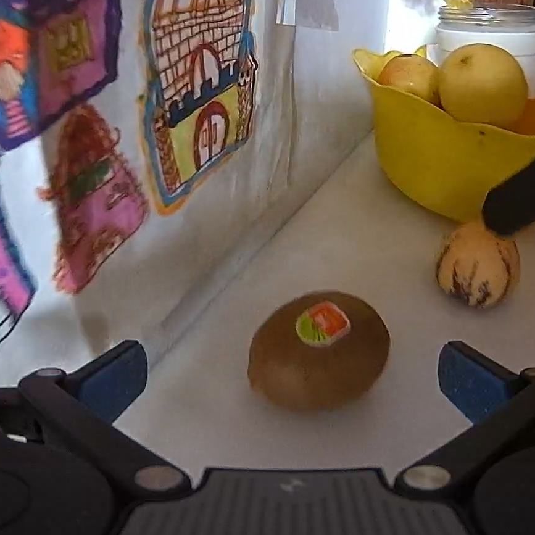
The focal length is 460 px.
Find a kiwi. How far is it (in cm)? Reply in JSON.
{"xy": [319, 365], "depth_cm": 18.1}
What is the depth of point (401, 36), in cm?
39.7
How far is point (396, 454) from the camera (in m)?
0.182
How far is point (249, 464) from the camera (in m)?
0.175
